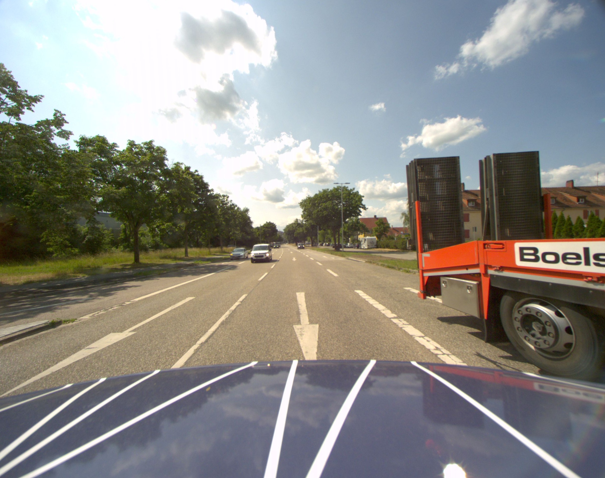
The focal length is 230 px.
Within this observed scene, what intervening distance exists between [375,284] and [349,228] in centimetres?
6542

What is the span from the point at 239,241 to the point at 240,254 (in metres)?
51.9

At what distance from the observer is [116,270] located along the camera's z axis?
58.3ft

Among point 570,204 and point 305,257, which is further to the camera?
point 570,204

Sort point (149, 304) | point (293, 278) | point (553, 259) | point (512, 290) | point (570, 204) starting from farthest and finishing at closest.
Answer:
point (570, 204) > point (293, 278) > point (149, 304) > point (553, 259) > point (512, 290)

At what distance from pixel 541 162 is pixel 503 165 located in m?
0.76

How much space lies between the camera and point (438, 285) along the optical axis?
4126 mm

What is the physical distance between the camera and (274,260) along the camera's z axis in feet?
79.7

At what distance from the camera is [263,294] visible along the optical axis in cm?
779

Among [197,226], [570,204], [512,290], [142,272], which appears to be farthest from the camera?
[570,204]

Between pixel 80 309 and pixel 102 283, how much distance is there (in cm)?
584

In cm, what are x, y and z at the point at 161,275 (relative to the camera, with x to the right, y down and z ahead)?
(-916, 234, 1455)

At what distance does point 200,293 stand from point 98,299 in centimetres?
358

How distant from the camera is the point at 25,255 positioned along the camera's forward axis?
78.0ft

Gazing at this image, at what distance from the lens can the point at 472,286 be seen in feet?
10.6

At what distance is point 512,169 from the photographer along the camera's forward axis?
14.9 ft

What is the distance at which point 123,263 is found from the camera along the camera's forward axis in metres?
22.1

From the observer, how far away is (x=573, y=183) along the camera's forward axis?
43.1m

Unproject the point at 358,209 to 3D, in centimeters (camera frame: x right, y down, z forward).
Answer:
(803, -428, 3378)

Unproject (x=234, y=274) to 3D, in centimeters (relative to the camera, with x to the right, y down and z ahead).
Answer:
(-426, 222, 1416)

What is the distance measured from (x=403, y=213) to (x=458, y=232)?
58.8 metres

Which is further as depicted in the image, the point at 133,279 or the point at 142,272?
the point at 142,272

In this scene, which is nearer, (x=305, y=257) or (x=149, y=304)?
(x=149, y=304)
